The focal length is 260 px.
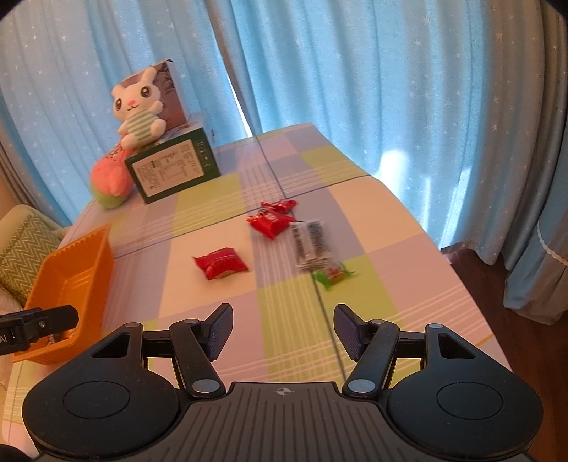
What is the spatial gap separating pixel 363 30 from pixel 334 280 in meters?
0.714

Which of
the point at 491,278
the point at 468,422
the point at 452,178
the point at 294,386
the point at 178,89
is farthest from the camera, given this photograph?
the point at 491,278

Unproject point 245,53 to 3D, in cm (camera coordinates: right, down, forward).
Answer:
(-11.4, -58.2, 64.5)

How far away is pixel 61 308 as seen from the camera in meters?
0.163

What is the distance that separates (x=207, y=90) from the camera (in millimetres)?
682

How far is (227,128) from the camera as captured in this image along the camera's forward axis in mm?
772

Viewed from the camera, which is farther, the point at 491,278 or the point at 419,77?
the point at 491,278

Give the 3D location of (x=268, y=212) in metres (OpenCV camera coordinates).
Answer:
(-0.023, -0.053, 0.414)

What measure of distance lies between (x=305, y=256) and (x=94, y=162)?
3.640 feet

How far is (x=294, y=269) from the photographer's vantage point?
352mm

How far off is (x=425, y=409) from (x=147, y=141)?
25.82 inches

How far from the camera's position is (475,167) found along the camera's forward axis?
82.6 centimetres

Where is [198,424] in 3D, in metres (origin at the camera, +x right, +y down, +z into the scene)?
(-0.017, 0.036, 0.043)

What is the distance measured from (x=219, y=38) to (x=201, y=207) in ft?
1.694

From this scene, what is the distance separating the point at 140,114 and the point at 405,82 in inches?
30.52

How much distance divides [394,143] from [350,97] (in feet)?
0.757

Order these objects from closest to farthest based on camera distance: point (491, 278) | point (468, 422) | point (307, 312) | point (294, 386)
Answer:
point (468, 422)
point (294, 386)
point (307, 312)
point (491, 278)

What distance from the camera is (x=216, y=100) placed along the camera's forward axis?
70.3 cm

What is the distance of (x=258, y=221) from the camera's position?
392mm

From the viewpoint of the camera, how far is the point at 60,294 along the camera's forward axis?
1.368 ft

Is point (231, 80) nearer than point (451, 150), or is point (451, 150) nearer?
point (231, 80)

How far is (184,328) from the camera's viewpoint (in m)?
0.087

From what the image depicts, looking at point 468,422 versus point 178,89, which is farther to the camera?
point 178,89
